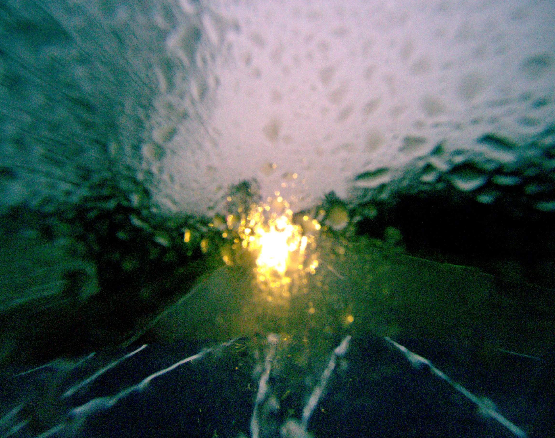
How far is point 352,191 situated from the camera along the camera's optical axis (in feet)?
137

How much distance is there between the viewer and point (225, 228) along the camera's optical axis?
19560 mm

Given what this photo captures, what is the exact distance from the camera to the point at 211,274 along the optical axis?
7664 millimetres

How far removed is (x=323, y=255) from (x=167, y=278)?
24.0 ft

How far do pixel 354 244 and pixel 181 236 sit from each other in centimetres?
1196

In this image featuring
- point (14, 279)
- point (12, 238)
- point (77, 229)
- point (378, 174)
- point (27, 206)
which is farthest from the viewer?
point (12, 238)

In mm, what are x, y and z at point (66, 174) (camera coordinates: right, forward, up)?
(-6967, 7209, 1456)

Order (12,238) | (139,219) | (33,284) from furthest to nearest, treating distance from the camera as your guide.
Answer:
1. (12,238)
2. (33,284)
3. (139,219)

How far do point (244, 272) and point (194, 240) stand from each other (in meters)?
5.73

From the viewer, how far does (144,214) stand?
8534 mm

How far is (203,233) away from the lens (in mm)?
14935

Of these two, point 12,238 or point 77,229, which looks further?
point 12,238

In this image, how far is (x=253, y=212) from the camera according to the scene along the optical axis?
43.0 meters

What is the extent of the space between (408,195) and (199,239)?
16.0 m

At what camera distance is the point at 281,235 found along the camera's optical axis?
75.0ft

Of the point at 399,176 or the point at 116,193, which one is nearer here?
the point at 116,193

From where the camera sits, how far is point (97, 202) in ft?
23.8

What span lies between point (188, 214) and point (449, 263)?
13.4 metres

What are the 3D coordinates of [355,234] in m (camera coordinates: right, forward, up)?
(10.21, 28.54, -2.09)

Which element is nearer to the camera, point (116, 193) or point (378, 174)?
point (116, 193)

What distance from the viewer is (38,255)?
95.9ft

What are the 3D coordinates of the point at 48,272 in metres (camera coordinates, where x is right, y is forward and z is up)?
(-18.99, 17.74, -4.42)

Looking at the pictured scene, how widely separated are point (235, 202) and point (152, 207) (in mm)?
29846
